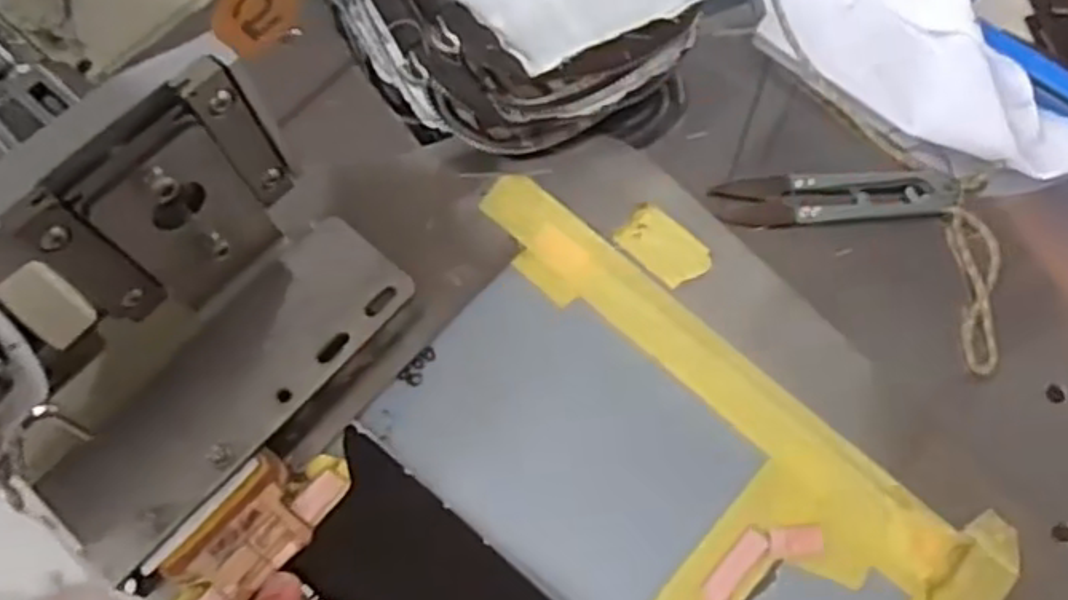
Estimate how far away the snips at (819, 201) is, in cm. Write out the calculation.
Edge pixels: (710, 205), (963, 190)
Real size ~ 11.1 cm
Apparent size = sqrt((963 - 710)**2 + (205 - 190)**2) = 253 px
Focal length ~ 890 px
Depth = focal length * real size / apparent size = 890 * 11.1 / 253 = 39.0 cm
